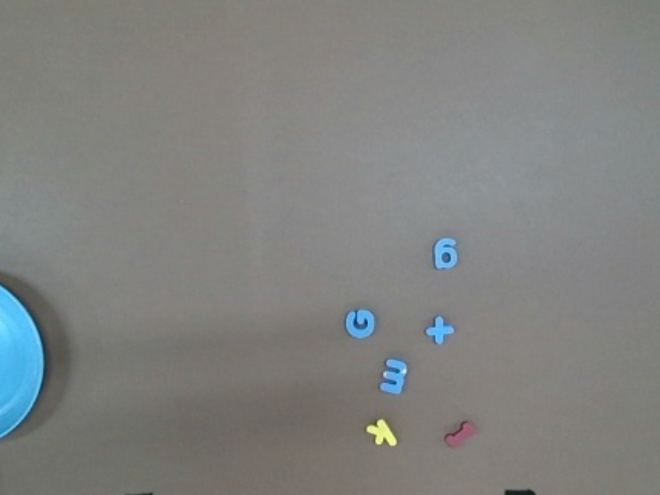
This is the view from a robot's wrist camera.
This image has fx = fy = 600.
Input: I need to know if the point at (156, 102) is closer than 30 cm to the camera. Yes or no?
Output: no
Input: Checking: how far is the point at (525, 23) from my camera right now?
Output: about 63.4 cm
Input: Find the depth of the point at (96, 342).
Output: about 67.7 cm
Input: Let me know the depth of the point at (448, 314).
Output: about 64.6 cm
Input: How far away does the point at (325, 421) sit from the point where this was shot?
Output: about 65.9 cm
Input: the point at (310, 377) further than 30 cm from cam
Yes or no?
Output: yes
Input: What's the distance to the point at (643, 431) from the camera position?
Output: about 63.0 cm
